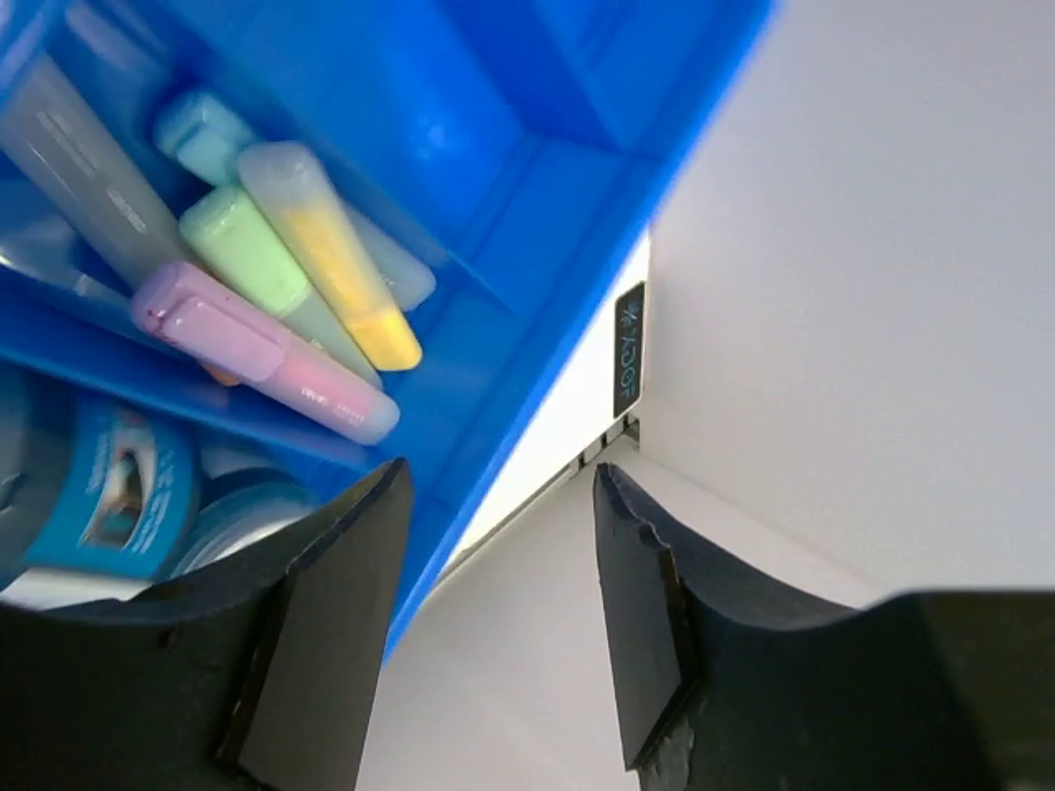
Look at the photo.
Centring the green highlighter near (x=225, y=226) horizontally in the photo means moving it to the right.
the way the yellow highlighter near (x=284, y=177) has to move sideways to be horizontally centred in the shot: right.
